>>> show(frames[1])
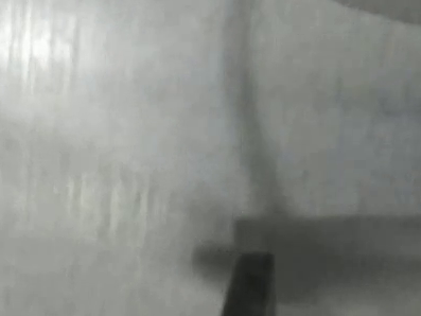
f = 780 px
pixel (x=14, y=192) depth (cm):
17.6
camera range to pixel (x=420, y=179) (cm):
16.3
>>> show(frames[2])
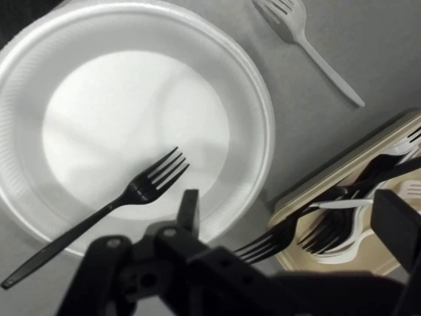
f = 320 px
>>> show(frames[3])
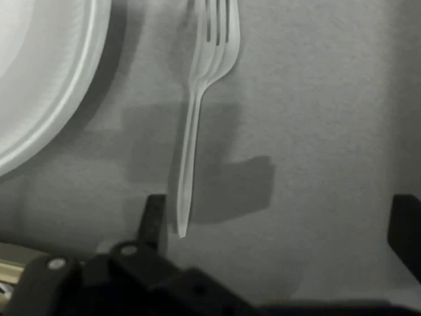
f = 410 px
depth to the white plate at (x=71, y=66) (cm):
17.9
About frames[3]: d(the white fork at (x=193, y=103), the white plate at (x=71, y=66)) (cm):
6.8
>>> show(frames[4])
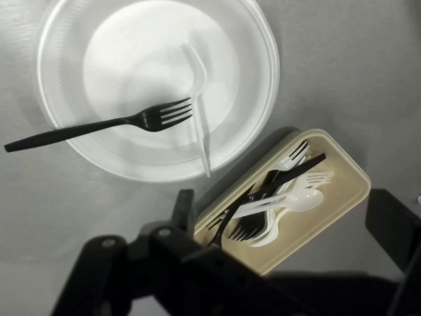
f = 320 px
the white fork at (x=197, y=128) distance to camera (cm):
36.2
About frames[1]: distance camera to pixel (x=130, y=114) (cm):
16.9
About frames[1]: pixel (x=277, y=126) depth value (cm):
16.5
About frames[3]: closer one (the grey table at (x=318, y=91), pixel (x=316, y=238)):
grey table at (x=318, y=91)
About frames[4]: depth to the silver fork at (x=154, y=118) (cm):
33.0
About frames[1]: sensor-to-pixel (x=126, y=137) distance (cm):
17.0
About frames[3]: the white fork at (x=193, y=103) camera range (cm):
22.2
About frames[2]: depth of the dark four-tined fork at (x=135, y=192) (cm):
28.0
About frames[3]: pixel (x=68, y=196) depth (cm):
24.0
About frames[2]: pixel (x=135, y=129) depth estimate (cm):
27.5
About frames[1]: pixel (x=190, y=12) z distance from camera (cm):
16.2
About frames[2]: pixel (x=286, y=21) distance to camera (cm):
26.5
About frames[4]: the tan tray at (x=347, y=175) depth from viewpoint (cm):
41.4
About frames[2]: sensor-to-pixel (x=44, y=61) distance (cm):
22.6
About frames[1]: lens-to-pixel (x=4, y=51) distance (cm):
17.0
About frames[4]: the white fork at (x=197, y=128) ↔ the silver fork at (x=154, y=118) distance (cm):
5.4
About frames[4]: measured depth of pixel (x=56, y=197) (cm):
38.2
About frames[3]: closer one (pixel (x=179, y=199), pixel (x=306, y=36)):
pixel (x=306, y=36)
